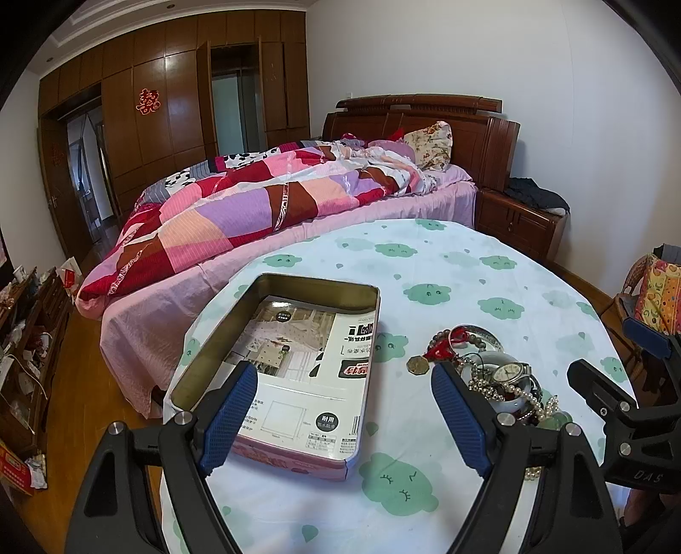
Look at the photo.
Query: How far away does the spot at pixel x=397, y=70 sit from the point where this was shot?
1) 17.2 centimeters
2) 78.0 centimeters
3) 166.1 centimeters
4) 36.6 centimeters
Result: 3) 166.1 centimeters
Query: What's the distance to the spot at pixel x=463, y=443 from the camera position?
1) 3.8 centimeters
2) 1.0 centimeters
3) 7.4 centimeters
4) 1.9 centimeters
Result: 3) 7.4 centimeters
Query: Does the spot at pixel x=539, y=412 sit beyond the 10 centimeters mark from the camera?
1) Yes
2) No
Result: 1) Yes
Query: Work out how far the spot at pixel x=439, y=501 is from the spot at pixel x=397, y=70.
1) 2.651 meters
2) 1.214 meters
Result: 1) 2.651 meters
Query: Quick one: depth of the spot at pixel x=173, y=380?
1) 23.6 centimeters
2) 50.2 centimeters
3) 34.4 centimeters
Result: 1) 23.6 centimeters
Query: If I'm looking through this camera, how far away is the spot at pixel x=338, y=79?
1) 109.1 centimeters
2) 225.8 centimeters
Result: 2) 225.8 centimeters
